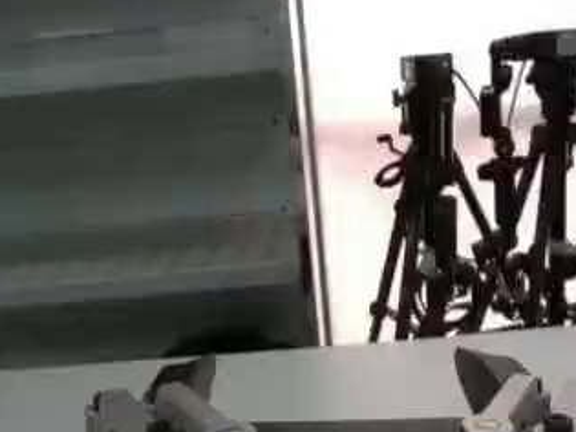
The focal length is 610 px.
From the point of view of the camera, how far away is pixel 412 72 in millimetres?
1094

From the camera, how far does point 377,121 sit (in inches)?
58.88

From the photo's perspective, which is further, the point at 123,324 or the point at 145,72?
the point at 123,324

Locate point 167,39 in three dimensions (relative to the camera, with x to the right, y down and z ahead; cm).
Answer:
(-26.5, -38.9, 137.4)

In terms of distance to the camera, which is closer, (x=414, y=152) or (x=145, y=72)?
(x=145, y=72)

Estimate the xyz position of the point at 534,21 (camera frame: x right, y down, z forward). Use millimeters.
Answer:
(620, -487, 1497)

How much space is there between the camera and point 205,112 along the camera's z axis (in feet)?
4.502

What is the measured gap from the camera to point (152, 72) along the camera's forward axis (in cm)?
101.5

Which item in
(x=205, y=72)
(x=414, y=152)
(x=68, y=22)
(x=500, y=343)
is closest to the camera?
(x=500, y=343)

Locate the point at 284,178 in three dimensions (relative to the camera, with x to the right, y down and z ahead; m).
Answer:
(-0.006, -0.084, 1.394)

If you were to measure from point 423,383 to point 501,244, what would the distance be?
73.2 centimetres

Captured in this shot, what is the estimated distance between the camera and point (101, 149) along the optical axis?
4.599ft

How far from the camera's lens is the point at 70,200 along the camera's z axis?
1.431 m

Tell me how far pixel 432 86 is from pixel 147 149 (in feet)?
2.194

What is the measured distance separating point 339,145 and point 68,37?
0.658 m

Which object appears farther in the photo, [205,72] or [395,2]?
[395,2]

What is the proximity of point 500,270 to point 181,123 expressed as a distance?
755mm

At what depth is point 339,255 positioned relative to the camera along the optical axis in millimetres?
1522

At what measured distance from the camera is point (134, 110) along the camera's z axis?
1.380 metres

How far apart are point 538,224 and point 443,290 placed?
236 mm

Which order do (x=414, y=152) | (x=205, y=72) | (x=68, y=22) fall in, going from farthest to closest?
(x=68, y=22) > (x=414, y=152) > (x=205, y=72)

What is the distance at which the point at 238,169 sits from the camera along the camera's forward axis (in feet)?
4.569

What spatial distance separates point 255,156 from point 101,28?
44.1 cm
